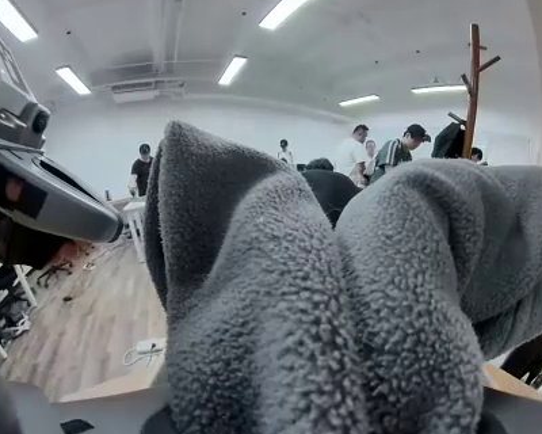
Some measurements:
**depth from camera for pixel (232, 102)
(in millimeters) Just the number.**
4594

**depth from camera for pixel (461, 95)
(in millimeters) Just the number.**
2875

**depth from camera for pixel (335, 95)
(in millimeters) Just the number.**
5013

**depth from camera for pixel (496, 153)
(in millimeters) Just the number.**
2547

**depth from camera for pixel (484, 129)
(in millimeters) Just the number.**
2669

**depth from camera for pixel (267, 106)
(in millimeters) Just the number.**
4824

